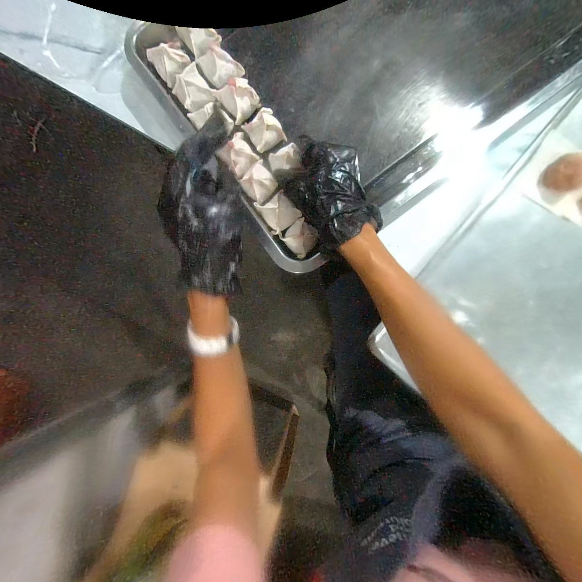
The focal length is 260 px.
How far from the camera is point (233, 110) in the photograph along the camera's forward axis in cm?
33.8

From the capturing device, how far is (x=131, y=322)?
72.0cm

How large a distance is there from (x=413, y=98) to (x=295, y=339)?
2.651 feet

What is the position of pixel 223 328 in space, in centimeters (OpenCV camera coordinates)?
(-6.5, 3.6, 25.0)

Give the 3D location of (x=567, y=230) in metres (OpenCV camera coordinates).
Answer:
(0.341, -0.074, 0.321)

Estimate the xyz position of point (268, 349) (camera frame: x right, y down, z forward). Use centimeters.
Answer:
(-8.7, 22.1, 98.7)

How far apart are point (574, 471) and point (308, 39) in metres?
0.530

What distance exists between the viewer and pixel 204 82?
342mm

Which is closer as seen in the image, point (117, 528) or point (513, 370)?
point (513, 370)

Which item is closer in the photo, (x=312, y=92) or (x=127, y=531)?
(x=312, y=92)

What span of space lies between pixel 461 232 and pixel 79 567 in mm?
916

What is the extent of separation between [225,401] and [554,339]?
16.17 inches

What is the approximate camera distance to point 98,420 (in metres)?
0.601

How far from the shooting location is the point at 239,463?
28.1 centimetres

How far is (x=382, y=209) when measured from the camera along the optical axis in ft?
0.999

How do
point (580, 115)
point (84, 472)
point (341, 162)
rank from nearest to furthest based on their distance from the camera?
point (341, 162), point (580, 115), point (84, 472)

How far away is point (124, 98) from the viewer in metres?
0.370

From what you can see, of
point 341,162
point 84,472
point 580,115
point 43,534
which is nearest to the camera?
point 341,162

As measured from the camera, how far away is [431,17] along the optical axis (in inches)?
13.65

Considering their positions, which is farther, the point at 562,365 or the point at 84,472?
the point at 84,472

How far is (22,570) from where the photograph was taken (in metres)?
0.441

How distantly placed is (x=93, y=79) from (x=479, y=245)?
57.8 cm

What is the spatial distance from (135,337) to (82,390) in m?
0.172
